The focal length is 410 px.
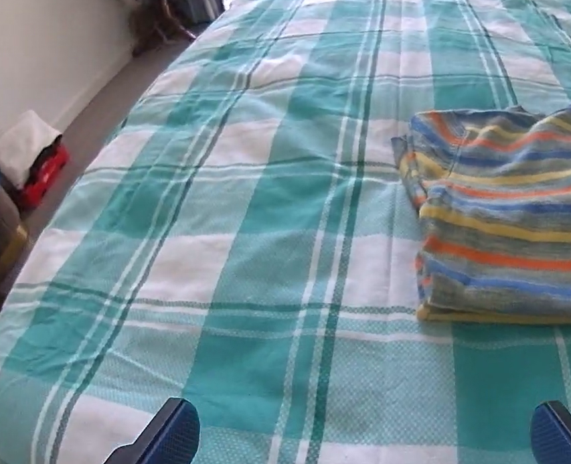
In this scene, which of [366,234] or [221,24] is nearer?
[366,234]

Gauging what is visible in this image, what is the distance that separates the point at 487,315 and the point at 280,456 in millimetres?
152

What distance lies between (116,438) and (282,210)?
22.8cm

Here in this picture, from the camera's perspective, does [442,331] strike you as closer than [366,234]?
Yes

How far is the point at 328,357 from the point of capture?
247 millimetres

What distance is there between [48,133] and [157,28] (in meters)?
1.045

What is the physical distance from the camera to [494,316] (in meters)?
0.230

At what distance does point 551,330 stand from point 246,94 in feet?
1.510

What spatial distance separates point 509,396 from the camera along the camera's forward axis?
19.6cm

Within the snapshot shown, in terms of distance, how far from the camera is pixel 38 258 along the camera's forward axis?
38.6 cm

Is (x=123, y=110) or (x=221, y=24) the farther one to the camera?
(x=123, y=110)

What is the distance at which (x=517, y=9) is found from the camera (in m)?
0.656

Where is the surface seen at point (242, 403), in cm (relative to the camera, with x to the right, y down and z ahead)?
(-2.9, 10.4, 23.9)

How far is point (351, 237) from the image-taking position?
1.063 feet

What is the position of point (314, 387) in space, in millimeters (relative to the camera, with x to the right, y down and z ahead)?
(16, 92, 235)

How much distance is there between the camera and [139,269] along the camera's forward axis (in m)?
0.350

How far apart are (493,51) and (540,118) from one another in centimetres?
19.9

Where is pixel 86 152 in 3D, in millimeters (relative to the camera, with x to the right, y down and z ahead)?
(-834, -342, 1560)

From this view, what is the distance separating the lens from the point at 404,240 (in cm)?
30.8

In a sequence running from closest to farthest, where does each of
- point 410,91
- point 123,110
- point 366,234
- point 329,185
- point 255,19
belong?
point 366,234
point 329,185
point 410,91
point 255,19
point 123,110

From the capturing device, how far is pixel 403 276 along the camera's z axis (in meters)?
0.281

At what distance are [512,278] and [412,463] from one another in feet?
0.438

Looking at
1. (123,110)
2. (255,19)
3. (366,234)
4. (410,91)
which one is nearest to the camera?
(366,234)
